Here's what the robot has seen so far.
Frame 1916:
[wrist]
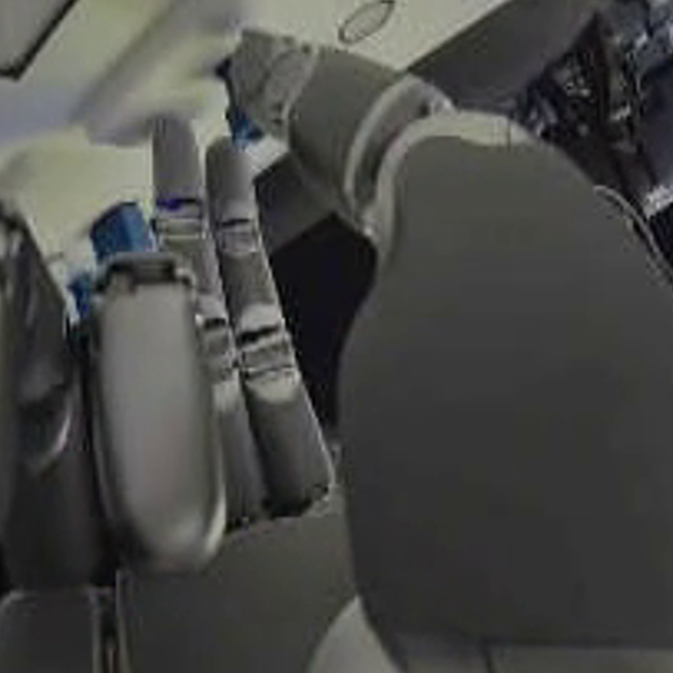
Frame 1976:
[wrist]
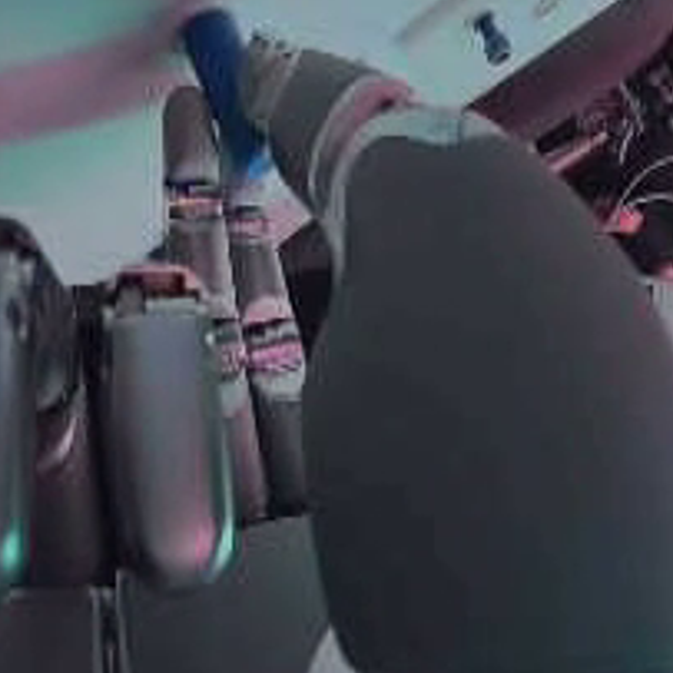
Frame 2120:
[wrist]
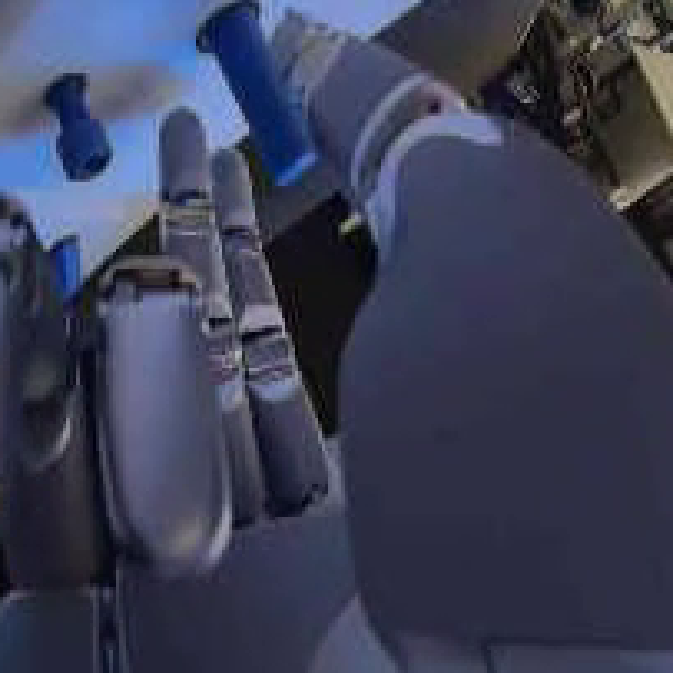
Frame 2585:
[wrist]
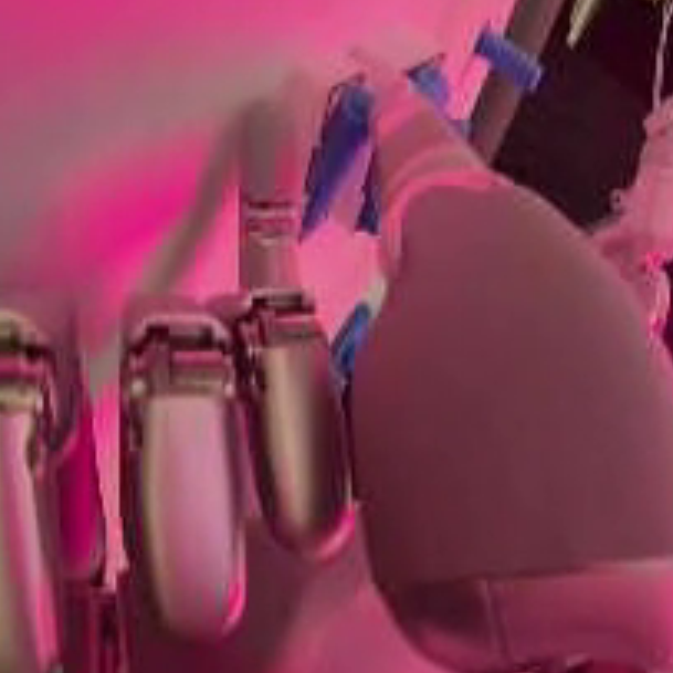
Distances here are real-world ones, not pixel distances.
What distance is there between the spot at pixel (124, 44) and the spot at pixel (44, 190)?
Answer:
0.029 meters
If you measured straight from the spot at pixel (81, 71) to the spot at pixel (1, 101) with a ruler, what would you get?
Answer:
0.016 meters
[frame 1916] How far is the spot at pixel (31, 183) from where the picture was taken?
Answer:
0.116 meters
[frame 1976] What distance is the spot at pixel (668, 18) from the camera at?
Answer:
0.359 meters
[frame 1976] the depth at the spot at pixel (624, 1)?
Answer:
0.262 meters
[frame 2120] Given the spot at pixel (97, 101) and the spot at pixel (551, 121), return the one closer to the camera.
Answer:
the spot at pixel (97, 101)
